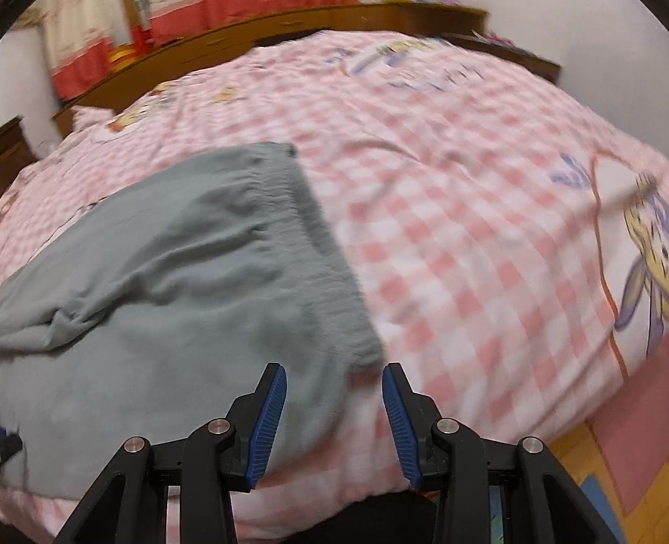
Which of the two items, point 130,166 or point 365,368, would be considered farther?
point 130,166

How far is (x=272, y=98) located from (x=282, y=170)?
0.330m

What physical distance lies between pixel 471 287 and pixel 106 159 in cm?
64.8

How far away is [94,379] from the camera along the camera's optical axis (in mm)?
152

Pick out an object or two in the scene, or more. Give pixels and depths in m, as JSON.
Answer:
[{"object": "pants", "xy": [160, 281], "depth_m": 0.190}, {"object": "pink checked duvet", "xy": [478, 214], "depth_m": 0.193}, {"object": "waistband", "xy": [316, 242], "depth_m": 0.183}]

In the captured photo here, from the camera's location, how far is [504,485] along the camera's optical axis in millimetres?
56

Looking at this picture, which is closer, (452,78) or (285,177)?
(285,177)

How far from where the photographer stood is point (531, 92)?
270 mm

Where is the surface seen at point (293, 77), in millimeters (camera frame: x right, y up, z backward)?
(-82, 398, -497)

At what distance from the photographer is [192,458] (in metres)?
0.057

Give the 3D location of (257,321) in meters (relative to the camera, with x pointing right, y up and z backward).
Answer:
(-0.042, -0.026, -0.152)

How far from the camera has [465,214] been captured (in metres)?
0.198

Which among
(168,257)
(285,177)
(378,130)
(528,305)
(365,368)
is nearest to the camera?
(365,368)

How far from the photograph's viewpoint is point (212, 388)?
14.0cm

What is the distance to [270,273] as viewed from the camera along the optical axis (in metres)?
0.169

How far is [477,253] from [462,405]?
9.4 cm

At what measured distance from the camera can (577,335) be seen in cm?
14.1

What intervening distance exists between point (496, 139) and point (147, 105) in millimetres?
868
